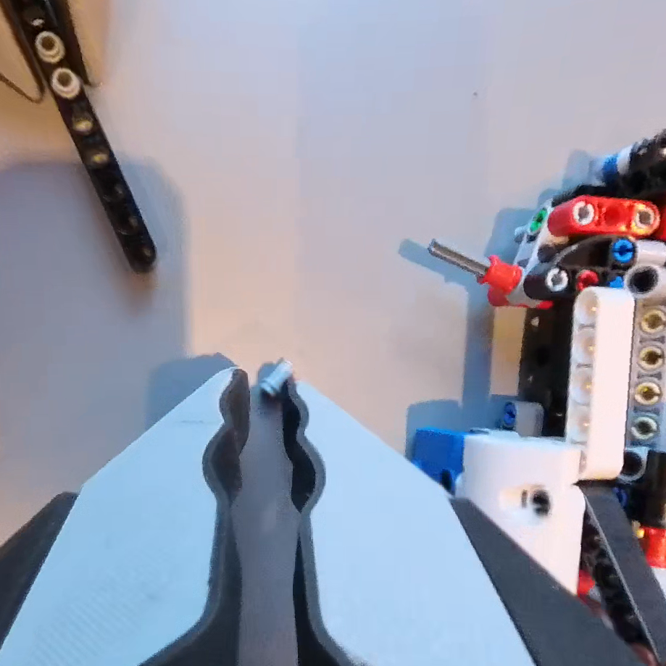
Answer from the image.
Query: So how far away from us is the spot at pixel (10, 83) in this picture? Answer in a sentence.
Result: Along the camera's viewing axis, the spot at pixel (10, 83) is 5.7 inches out.
Query: So how far away from us is the spot at pixel (488, 346) in this picture? Answer in a sentence.
Result: Along the camera's viewing axis, the spot at pixel (488, 346) is 6.8 inches out.
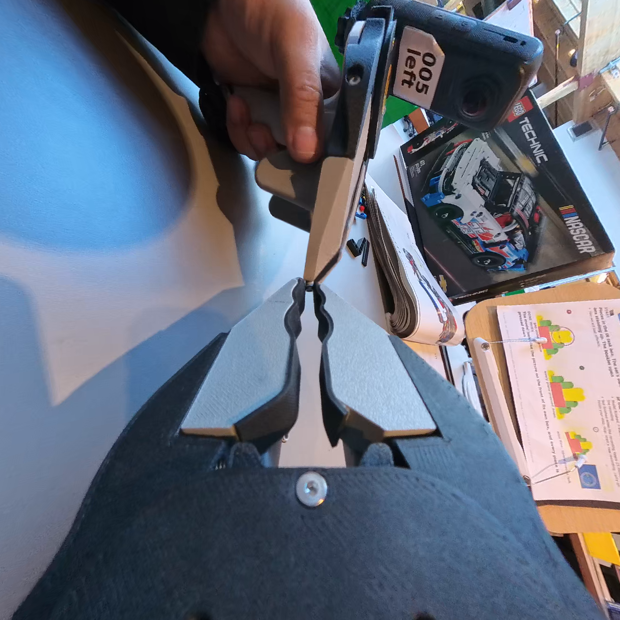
Query: So how far away from us is the spot at pixel (415, 8) in this picture? Answer in a sentence.
Result: Along the camera's viewing axis, the spot at pixel (415, 8) is 6.1 inches out.
Query: So how far away from us is the spot at pixel (155, 591) in this picture? Answer in a sentence.
Result: Along the camera's viewing axis, the spot at pixel (155, 591) is 1.5 inches out.
